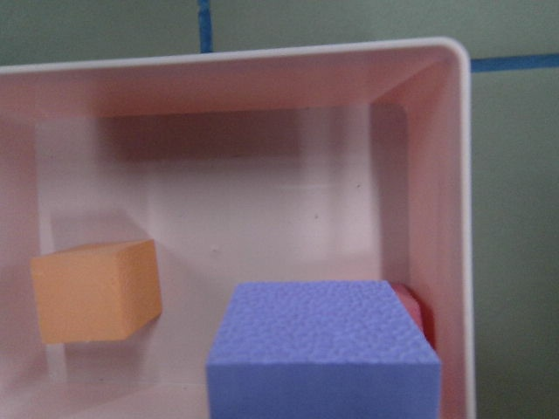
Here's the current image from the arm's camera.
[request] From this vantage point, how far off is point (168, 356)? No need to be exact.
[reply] 33 centimeters
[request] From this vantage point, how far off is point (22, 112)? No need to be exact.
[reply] 31 centimeters
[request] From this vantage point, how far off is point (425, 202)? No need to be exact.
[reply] 26 centimeters
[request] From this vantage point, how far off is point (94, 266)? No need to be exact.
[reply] 27 centimeters
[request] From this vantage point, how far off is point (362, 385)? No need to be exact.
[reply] 12 centimeters
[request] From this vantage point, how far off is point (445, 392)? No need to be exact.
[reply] 24 centimeters
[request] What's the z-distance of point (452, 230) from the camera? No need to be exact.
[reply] 22 centimeters
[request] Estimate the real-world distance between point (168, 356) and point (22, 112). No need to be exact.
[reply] 22 centimeters
